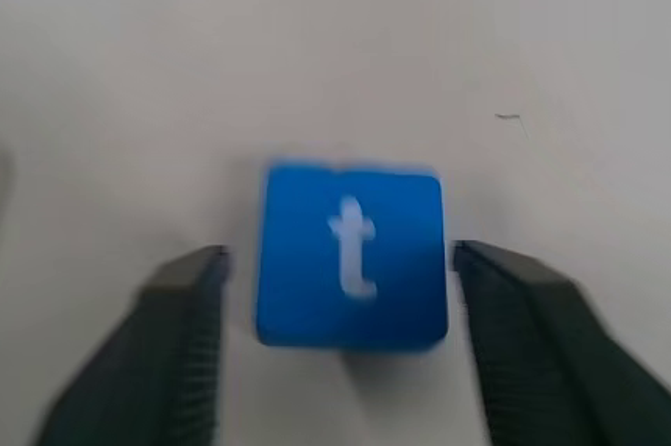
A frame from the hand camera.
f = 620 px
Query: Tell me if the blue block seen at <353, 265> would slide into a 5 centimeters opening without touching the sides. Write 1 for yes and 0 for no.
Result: 1
